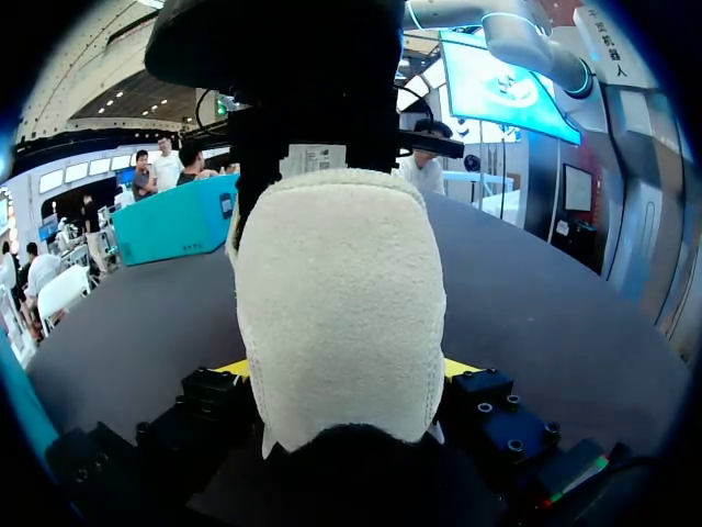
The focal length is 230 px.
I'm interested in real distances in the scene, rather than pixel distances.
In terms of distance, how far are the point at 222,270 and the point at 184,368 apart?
194 millimetres

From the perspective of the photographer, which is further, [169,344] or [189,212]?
[189,212]

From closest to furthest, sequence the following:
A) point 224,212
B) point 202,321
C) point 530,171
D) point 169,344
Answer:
point 169,344
point 202,321
point 224,212
point 530,171

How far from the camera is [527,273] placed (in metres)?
0.237

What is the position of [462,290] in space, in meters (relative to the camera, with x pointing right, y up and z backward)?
(0.118, -0.022, -0.221)

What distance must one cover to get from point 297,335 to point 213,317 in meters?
0.196

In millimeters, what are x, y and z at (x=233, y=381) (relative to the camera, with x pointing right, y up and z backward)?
(-39, -38, -65)

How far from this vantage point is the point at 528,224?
1.461 metres

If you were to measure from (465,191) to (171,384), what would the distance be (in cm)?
433.0

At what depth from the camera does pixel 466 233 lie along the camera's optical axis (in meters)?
0.389

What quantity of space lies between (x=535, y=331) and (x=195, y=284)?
15.51 inches

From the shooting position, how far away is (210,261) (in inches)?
13.58

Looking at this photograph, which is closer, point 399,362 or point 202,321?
point 399,362

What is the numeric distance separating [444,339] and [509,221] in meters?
1.964

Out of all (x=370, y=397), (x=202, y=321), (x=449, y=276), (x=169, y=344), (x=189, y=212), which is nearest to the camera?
(x=370, y=397)

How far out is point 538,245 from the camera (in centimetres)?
32.0

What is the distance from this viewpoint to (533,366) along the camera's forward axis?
0.386 feet

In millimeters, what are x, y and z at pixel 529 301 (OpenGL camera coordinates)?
(188, -34, -187)

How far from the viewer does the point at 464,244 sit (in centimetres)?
33.8

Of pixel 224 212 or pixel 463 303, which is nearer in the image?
pixel 463 303

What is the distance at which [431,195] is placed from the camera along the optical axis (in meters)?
0.774

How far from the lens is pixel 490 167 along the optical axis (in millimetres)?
2894

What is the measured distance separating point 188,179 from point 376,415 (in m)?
1.828
